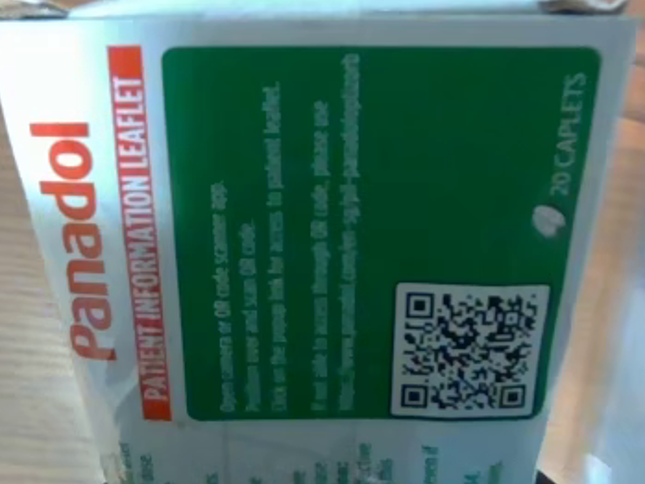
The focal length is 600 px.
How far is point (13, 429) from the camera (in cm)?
22.0
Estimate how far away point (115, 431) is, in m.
0.063
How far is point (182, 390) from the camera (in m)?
0.061
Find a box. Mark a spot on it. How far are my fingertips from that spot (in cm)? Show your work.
Where the fingertips would meet: at (308, 479), depth ~ 9.5 cm
Box: at (313, 133), depth ~ 5.1 cm
Forward = object depth - fingertip depth = 5.1 - 9.5 = -4.4 cm
Right of the fingertips ~ 0.1 cm
Down from the fingertips ~ -4.5 cm
Distance = sqrt(forward**2 + right**2 + down**2) = sqrt((-4.4)**2 + 0.1**2 + (-4.5)**2) = 6.3 cm
